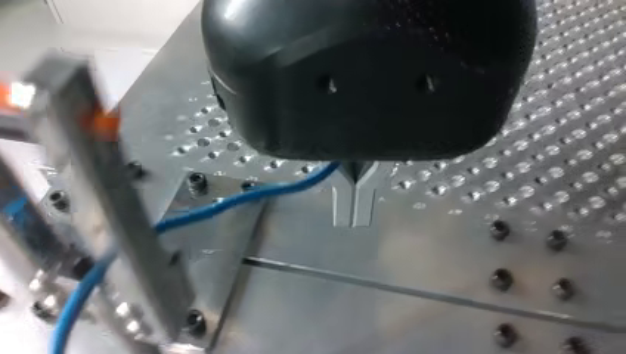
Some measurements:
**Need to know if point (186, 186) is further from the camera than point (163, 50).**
No

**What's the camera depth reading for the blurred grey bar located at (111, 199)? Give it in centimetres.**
6.4 cm

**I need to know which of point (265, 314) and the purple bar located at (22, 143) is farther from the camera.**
Can't see any purple bar

